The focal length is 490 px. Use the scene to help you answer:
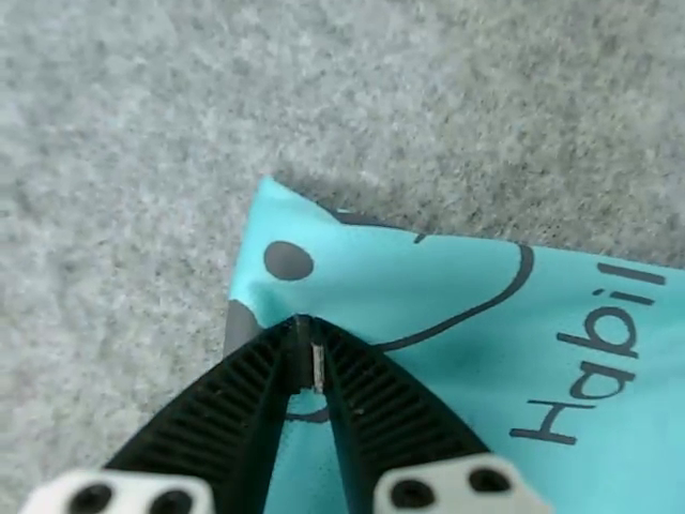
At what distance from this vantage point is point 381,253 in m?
0.119

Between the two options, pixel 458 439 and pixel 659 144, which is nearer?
pixel 458 439

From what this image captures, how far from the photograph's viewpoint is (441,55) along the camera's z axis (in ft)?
0.373

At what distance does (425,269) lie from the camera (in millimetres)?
121

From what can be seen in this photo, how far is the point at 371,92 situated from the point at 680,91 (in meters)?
0.080

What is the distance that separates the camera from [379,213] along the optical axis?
0.121 meters

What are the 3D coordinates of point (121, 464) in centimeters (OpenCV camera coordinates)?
(-3.4, 3.5, 7.9)

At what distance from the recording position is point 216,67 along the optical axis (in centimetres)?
10.9

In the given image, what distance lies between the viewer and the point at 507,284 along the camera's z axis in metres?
0.123

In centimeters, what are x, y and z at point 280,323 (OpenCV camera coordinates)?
(-1.2, 1.8, 12.1)

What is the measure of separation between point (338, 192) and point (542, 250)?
0.052m

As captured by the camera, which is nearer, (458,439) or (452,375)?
(458,439)

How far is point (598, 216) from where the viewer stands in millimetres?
130

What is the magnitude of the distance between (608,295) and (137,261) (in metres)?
0.119

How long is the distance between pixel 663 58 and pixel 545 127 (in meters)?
0.034

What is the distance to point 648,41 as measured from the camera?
0.392 ft

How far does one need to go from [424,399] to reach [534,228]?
0.059 metres

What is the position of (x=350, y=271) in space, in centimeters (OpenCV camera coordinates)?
(0.5, 0.5, 12.0)

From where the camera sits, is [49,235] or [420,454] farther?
[49,235]

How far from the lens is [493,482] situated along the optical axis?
7.8 cm

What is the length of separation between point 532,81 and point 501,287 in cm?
5.1
